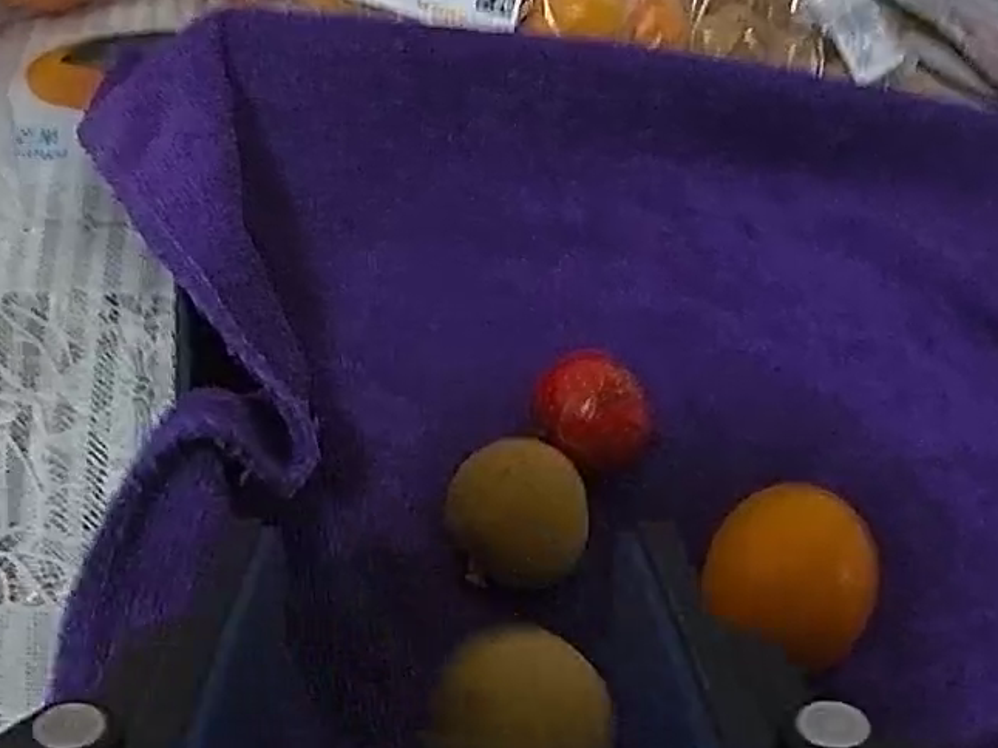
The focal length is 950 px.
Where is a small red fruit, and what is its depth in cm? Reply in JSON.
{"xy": [589, 405], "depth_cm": 17.7}
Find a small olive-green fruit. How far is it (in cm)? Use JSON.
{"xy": [512, 496], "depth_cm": 15.8}
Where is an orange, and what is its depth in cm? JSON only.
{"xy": [787, 558], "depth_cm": 14.9}
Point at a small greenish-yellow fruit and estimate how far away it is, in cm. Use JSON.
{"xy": [521, 705], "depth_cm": 12.6}
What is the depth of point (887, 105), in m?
0.274
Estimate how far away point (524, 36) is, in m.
0.241
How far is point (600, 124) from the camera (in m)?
0.251
